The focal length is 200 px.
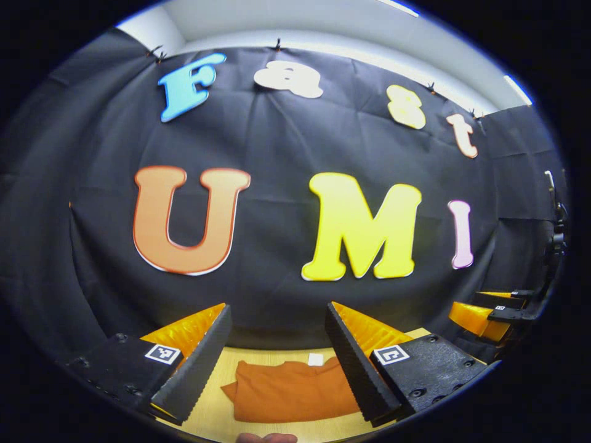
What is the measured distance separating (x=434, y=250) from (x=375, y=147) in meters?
0.39

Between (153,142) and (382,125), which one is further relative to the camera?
(382,125)

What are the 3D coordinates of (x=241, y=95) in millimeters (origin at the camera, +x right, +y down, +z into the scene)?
(-146, -410, 436)

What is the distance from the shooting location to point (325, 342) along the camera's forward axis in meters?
0.48

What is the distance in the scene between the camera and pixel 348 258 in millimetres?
460

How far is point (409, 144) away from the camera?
1.632 feet

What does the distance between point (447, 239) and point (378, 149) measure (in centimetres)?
39.9

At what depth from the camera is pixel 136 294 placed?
381 mm

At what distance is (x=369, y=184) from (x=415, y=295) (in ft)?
1.35

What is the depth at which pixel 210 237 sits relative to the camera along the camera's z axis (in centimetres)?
41.8

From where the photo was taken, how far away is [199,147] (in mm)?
425

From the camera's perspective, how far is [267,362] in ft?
1.47

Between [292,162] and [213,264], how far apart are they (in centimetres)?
32.8

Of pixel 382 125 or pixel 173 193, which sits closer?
pixel 173 193

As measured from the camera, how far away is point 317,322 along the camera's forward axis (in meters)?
0.46

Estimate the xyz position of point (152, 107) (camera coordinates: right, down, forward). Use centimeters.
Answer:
(-43.5, -41.4, 39.1)

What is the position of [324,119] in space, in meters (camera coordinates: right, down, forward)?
(0.081, -0.315, 0.465)

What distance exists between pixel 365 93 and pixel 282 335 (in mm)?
867

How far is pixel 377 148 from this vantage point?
48.2 centimetres

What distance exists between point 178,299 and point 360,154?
2.099 ft
